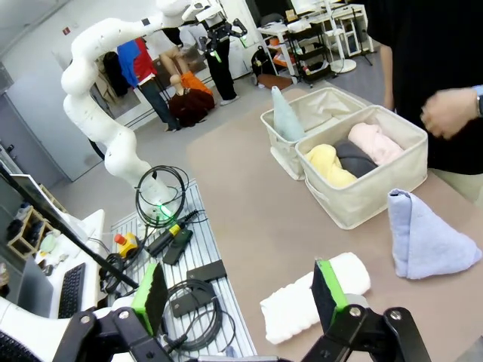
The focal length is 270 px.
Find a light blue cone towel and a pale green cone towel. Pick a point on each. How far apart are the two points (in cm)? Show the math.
Light blue cone towel: pixel (426, 236), depth ≈ 39.5 cm
Pale green cone towel: pixel (286, 115), depth ≈ 78.7 cm
Difference across the image ≈ 35.5 cm
Depth difference = 78.7 − 39.5 = 39.2 cm
Total distance = √(difference across the image² + depth difference²) = √(35.5² + 39.2²) = 52.9 cm
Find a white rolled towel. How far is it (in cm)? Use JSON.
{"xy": [291, 306], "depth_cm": 45.9}
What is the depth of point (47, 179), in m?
3.941
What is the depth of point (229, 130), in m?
1.164
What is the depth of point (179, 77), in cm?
335.2
